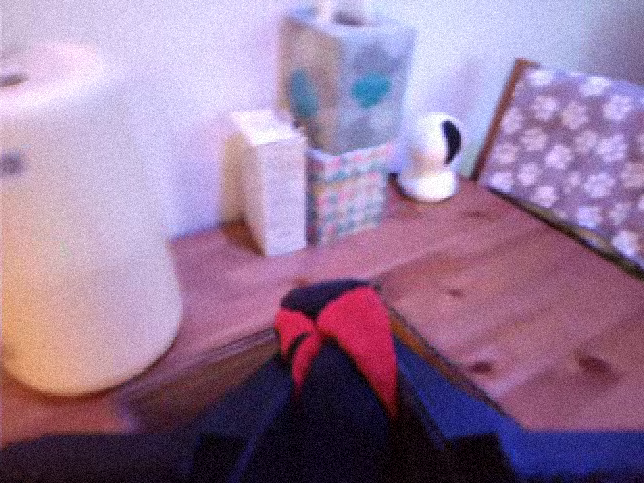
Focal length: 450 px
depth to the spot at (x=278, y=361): 4.2 inches.
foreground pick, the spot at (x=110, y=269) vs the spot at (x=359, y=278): The spot at (x=110, y=269).
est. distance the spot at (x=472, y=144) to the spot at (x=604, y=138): 8.5 inches.
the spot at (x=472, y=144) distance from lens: 29.3 inches.
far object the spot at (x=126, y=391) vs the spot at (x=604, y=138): The spot at (x=604, y=138).
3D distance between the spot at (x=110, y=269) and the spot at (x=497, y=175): 21.8 inches.
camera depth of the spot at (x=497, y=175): 26.7 inches.
